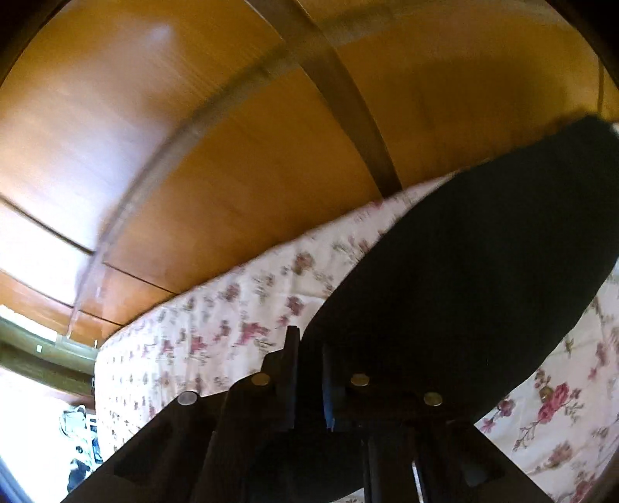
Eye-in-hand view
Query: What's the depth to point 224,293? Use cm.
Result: 23.8 centimetres.
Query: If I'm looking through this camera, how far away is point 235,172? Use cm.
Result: 20.7 centimetres.
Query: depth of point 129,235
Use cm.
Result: 25.5 centimetres.
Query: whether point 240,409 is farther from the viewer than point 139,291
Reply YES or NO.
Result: NO.
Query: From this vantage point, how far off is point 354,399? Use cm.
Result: 6.6 centimetres.
